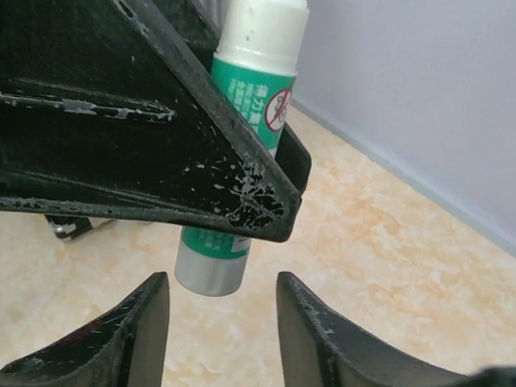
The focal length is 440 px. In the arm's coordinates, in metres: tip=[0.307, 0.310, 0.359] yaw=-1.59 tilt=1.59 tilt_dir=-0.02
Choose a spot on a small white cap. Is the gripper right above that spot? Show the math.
Small white cap: pixel (268, 13)
Where the gripper would land: (223, 281)
Offset right in the image ≈ 0.009 m
Offset up in the image ≈ 0.006 m
Image right, in the arm's axes = (cos(yaw), sin(yaw)) = (cos(-1.59), sin(-1.59)) = (-0.019, -1.000)
Image up, in the arm's axes = (-sin(yaw), cos(yaw)) = (1.000, -0.019)
Move = offset right × image right + offset up × image up = 0.009 × (-0.019, -1.000) + 0.006 × (1.000, -0.019) = (0.006, -0.009) m
Target = tip + move = (0.307, 0.310) + (0.006, -0.009) = (0.313, 0.301) m
Distance to move = √(0.006² + (-0.009)²) = 0.011 m
Lined up (within 0.02 m)? 0.011 < 0.02, so yes
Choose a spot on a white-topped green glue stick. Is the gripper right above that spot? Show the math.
White-topped green glue stick: pixel (253, 68)
Where the gripper would land: (223, 281)
Offset right in the image ≈ 0.007 m
Offset up in the image ≈ 0.001 m
Image right, in the arm's axes = (cos(yaw), sin(yaw)) = (cos(-1.59), sin(-1.59)) = (-0.019, -1.000)
Image up, in the arm's axes = (-sin(yaw), cos(yaw)) = (1.000, -0.019)
Move = offset right × image right + offset up × image up = 0.007 × (-0.019, -1.000) + 0.001 × (1.000, -0.019) = (0.001, -0.007) m
Target = tip + move = (0.307, 0.310) + (0.001, -0.007) = (0.308, 0.303) m
Distance to move = √(0.001² + (-0.007)²) = 0.007 m
Lined up (within 0.02 m)? 0.007 < 0.02, so yes
